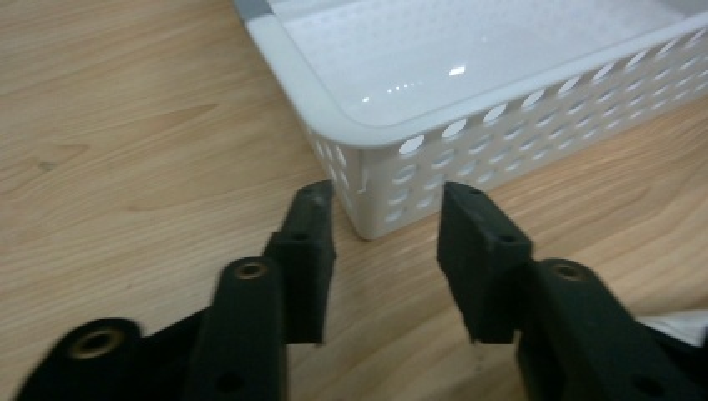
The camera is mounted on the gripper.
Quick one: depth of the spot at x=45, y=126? Its depth is about 204mm.
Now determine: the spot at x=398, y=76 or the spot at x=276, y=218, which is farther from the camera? The spot at x=398, y=76 sits farther back.
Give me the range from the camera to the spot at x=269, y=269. 72mm.
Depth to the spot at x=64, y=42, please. Depth: 241mm.
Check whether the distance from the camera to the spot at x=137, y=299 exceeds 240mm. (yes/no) No.
